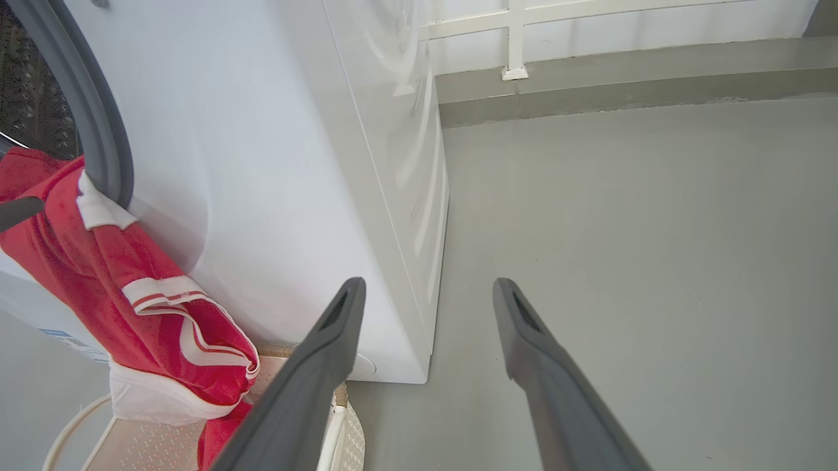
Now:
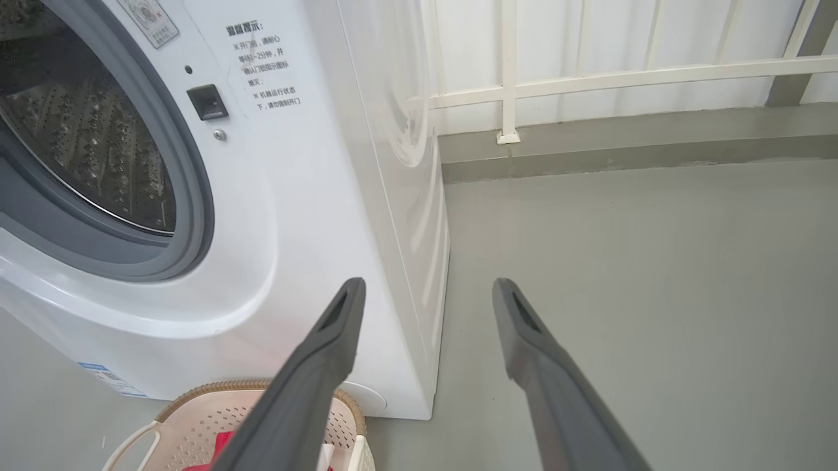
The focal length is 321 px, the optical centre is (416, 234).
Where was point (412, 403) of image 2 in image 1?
[405, 367]
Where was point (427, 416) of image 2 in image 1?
[422, 380]
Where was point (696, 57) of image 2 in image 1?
out of view
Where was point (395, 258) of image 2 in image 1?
[374, 196]
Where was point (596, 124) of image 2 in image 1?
[613, 57]
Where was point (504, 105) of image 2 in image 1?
[510, 33]
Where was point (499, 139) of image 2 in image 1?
[504, 74]
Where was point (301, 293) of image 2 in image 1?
[253, 243]
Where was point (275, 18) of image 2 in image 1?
out of view
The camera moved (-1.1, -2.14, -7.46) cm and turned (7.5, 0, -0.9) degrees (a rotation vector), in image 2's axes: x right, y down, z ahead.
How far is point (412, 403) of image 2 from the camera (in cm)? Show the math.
Same point in image 1: (405, 367)
Lens distortion: small
Without the rotation = (405, 367) rotated by (-7.5, 0, 0.9) degrees = (402, 419)
Disparity in y = 419 - 403 = 16 px
Pixels from centre = 419 - 234 = 185 px
Depth = (focal length * move down - pixels from centre * move ahead) / disparity = (321 * (-2.14) - 185 * (-7.46)) / 16 = (-686.94 - (-1380.1)) / 16 = 693.16 / 16 = 43.3 cm
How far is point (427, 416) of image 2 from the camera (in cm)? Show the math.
Same point in image 1: (422, 380)
Lens distortion: small
Without the rotation = (422, 380) rotated by (-7.5, 0, 0.9) degrees = (420, 434)
Disparity in y = 434 - 416 = 18 px
Pixels from centre = 434 - 234 = 200 px
Depth = (focal length * move down - pixels from centre * move ahead) / disparity = (321 * (-2.14) - 200 * (-7.46)) / 18 = (-686.94 - (-1492)) / 18 = 805.06 / 18 = 44.7 cm
